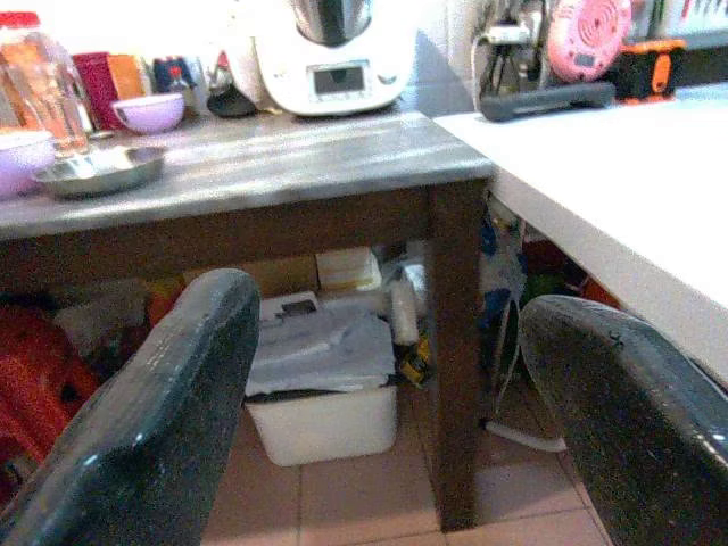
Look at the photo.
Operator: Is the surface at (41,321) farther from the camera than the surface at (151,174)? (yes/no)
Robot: yes
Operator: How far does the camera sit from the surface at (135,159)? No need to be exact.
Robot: I'd estimate 61 centimetres.
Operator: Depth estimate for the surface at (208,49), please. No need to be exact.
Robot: About 100 centimetres from the camera.
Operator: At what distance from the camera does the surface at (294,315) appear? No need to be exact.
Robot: That's 107 centimetres.
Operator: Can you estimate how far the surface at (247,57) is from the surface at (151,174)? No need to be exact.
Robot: That's roughly 56 centimetres.
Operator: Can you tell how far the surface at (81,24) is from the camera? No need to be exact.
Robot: 100 centimetres from the camera.
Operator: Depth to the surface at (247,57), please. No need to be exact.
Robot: Maybe 100 centimetres.
